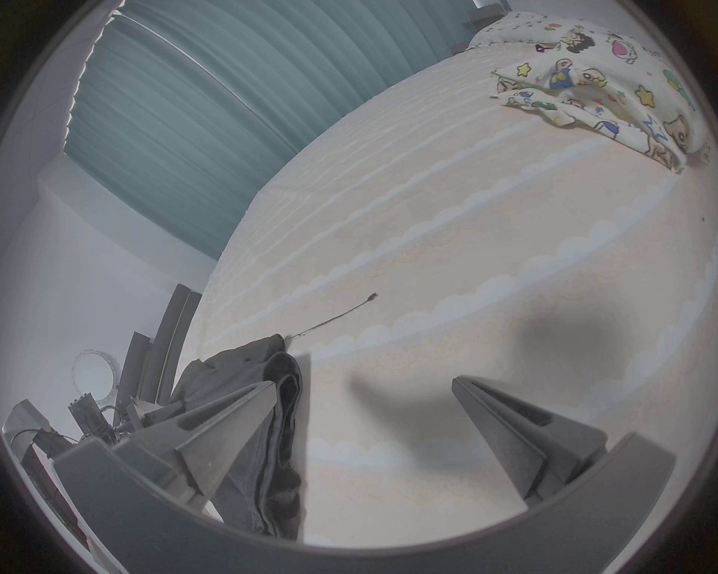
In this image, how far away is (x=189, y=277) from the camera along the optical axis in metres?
1.68

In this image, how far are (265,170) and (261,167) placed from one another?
1.81 inches

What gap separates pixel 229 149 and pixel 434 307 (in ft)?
5.95

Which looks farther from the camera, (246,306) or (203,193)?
(203,193)

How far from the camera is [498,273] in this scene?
0.10 metres

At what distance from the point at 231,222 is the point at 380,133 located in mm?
1932

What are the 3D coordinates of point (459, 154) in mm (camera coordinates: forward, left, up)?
(169, -109, 144)

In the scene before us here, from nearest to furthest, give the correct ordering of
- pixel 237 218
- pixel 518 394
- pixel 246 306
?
pixel 518 394 → pixel 246 306 → pixel 237 218

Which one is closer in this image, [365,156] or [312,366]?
[312,366]

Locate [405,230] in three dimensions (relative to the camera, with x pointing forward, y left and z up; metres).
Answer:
(0.165, -0.042, 0.051)

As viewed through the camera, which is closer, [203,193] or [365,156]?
[365,156]

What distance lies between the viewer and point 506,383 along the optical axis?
7.5 cm

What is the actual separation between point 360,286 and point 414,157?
18.7cm

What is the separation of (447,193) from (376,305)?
119 mm

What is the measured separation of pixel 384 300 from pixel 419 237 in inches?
2.34

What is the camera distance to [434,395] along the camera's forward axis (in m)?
0.09

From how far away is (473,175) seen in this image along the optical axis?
147mm

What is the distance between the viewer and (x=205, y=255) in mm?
1907

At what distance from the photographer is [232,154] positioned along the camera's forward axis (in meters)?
1.16

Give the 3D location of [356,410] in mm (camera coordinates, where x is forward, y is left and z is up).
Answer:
(114, 1, -80)

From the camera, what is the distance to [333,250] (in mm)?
217

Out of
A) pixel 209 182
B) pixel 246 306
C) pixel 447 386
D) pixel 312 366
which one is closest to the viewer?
pixel 447 386

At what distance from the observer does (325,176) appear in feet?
1.23
